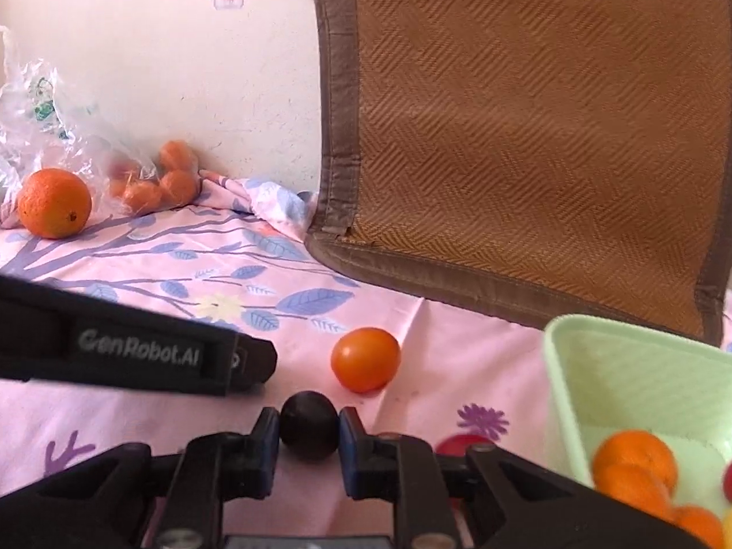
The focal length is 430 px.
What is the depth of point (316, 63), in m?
0.33
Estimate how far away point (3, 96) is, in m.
0.33
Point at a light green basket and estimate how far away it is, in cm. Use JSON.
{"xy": [622, 373], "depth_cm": 16.5}
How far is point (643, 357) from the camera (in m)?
0.16
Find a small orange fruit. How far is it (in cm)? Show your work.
Pixel: (366, 358)
Edge pixels: (329, 361), (400, 361)
Size in pixels = 400 - 329 = 71 px
Real size ≈ 3.2 cm
Depth = focal length × real size / size in pixels = 430 × 3.2 / 71 = 19.4 cm
